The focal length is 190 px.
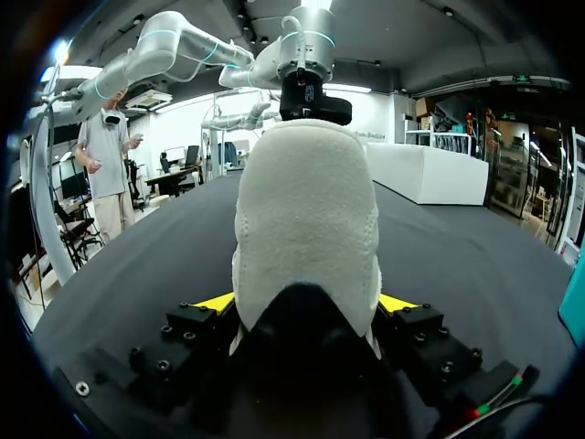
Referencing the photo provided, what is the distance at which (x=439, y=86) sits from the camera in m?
2.679

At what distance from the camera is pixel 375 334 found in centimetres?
8.4

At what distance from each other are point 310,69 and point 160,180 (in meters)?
1.813

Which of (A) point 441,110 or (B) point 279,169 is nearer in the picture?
(B) point 279,169

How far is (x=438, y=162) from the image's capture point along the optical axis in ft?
1.185

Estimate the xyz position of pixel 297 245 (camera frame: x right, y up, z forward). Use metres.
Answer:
(-0.003, -0.008, 0.072)

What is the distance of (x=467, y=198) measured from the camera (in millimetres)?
408

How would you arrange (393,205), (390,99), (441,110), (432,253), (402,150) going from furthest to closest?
1. (390,99)
2. (441,110)
3. (402,150)
4. (393,205)
5. (432,253)

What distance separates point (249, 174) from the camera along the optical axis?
2.93 inches

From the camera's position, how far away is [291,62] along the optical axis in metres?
0.214

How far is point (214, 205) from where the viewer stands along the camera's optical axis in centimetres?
40.6

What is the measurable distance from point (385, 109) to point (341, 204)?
5307mm

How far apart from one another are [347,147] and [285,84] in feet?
0.812

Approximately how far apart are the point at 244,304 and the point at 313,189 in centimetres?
5.7

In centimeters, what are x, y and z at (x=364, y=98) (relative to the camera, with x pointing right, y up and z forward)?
(144.4, 315.6, 387.2)

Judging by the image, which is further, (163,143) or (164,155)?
(163,143)

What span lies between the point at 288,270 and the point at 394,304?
61mm

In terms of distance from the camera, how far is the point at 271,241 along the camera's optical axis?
0.073 m

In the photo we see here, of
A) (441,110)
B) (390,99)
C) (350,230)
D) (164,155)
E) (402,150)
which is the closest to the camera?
(350,230)

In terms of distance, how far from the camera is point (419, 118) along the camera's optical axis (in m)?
3.714

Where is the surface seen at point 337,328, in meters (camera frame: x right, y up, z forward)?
(0.013, -0.041, 0.068)

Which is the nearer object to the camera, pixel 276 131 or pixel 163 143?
pixel 276 131

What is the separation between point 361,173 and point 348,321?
0.063m
